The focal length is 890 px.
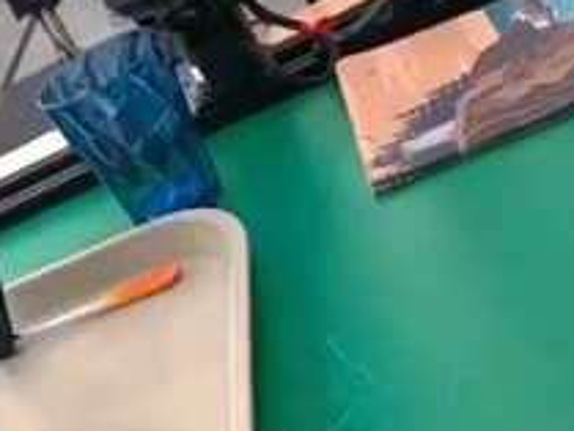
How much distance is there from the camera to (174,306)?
1.699 ft

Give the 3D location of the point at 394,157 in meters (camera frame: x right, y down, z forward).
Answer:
(0.061, -0.032, 0.534)

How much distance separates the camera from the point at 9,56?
464.7cm

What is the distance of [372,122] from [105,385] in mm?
234

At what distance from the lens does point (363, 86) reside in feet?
2.01

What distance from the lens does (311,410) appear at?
15.85 inches

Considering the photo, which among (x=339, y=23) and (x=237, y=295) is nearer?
(x=237, y=295)

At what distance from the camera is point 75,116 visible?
0.55 meters

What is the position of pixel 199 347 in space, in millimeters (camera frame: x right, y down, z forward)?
(-48, 71, 474)

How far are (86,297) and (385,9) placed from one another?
0.30 m

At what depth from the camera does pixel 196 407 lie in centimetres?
43.4

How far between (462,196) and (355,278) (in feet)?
0.24

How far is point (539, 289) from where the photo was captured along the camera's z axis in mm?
405

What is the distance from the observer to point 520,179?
477mm

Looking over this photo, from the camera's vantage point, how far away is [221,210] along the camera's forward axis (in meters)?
0.59

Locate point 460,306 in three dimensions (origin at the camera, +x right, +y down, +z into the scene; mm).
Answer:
(80, 43, 419)

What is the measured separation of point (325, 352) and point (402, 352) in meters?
0.04

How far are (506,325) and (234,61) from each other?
350mm

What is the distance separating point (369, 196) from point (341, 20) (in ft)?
0.80
